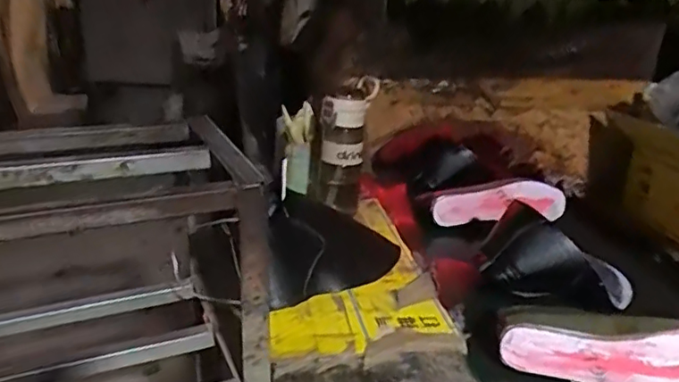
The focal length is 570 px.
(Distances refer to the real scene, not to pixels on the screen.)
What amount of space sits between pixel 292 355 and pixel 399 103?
535 mm

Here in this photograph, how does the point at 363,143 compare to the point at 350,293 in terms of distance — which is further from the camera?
the point at 363,143

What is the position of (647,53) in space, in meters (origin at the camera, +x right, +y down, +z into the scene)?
(0.578, -0.258, 1.074)

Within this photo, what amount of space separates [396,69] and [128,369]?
2.102 ft

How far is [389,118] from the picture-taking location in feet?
3.311

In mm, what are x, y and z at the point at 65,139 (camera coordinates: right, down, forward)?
(-277, -52, 578)

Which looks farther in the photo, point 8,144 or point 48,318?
point 48,318

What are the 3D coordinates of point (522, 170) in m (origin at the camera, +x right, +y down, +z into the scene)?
(0.351, -0.040, 1.098)

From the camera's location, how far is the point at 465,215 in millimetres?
1033

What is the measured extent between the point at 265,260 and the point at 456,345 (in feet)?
0.960

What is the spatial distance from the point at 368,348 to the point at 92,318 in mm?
332

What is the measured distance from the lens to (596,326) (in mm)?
672

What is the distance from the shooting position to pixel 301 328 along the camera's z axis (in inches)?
26.99

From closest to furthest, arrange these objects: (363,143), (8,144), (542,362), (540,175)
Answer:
1. (8,144)
2. (542,362)
3. (363,143)
4. (540,175)

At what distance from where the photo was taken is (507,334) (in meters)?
0.667

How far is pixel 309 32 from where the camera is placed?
1041 mm

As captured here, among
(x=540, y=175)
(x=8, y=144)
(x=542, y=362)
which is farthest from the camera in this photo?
(x=540, y=175)

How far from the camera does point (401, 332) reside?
2.256ft

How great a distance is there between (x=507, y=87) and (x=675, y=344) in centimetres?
51.5

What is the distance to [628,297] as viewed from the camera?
0.842m

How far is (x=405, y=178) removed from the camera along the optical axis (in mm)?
1292

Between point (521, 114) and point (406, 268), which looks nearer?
point (406, 268)

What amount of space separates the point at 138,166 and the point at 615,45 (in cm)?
86.4
